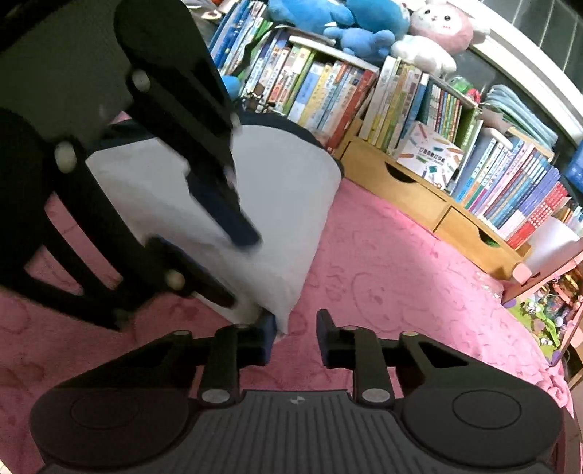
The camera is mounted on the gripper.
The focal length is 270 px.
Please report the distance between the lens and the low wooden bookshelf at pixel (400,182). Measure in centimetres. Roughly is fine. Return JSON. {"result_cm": 48}
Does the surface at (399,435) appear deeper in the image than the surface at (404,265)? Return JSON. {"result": false}
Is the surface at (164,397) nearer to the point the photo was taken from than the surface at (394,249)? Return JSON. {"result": true}
